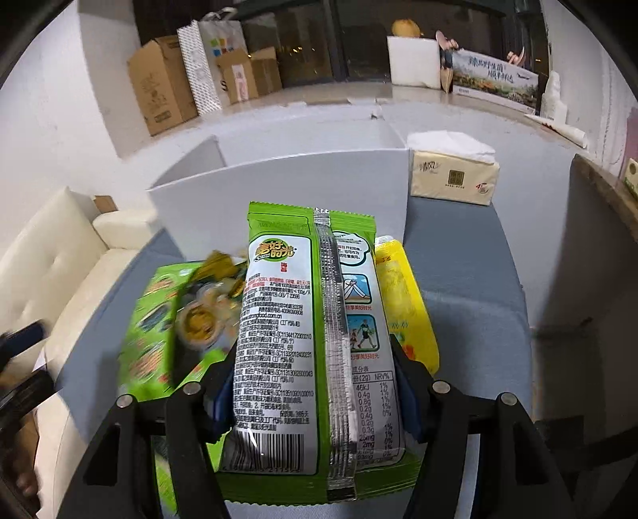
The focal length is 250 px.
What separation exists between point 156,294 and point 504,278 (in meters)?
0.404

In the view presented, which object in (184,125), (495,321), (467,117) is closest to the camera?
(495,321)

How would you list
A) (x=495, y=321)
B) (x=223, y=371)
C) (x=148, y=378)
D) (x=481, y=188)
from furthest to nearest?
1. (x=481, y=188)
2. (x=495, y=321)
3. (x=148, y=378)
4. (x=223, y=371)

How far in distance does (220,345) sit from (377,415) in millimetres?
175

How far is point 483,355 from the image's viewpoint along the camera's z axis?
0.169 meters

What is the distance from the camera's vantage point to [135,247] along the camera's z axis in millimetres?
854

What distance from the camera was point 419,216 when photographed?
0.991 feet

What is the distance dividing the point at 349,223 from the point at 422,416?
11.1cm

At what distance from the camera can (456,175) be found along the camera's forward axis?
0.284 meters

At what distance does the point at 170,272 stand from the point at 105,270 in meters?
0.918

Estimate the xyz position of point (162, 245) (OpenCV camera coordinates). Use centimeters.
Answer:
(-25.7, -5.1, 35.3)

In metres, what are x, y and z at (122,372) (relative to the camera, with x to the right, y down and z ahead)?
(-0.185, 0.093, 0.168)

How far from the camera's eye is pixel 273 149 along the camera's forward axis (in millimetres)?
375

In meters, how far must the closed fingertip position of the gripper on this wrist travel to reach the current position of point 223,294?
0.123

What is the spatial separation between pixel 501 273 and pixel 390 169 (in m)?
0.175

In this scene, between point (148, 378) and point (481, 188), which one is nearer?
point (148, 378)

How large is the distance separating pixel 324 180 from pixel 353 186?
0.027 metres

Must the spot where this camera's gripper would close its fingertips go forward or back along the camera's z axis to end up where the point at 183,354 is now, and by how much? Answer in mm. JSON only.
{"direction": "forward", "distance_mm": 64}

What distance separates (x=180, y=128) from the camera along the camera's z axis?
1.862 feet

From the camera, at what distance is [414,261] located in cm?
25.1

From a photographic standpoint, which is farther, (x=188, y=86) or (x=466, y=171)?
(x=188, y=86)

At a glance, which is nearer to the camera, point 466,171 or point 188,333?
point 188,333

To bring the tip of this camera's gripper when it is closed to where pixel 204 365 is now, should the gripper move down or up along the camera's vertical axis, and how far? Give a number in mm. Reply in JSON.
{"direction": "down", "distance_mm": 32}

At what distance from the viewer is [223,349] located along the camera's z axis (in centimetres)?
18.3

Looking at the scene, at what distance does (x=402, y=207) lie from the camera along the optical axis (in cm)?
22.3

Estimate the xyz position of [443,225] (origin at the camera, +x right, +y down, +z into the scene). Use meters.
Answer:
(0.167, -0.065, 0.284)

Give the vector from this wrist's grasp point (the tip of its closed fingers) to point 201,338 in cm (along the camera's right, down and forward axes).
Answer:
(-10.8, 2.3, 8.1)
